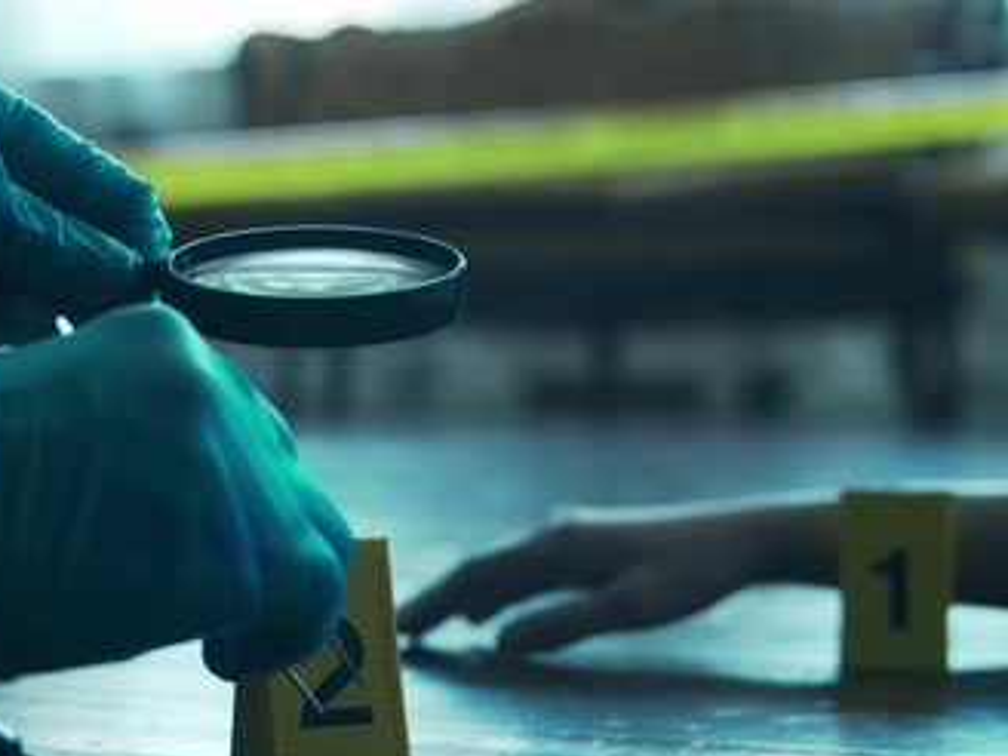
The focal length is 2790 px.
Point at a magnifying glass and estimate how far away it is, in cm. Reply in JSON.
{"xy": [315, 287], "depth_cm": 78.0}
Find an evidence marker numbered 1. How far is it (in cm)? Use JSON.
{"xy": [895, 582], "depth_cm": 100.4}
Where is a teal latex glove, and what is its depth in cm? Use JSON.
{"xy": [93, 514], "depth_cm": 68.1}
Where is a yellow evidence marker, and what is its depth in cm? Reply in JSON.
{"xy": [333, 705], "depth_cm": 80.2}
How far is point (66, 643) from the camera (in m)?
0.68
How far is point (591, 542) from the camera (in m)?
1.06
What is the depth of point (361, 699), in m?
0.80
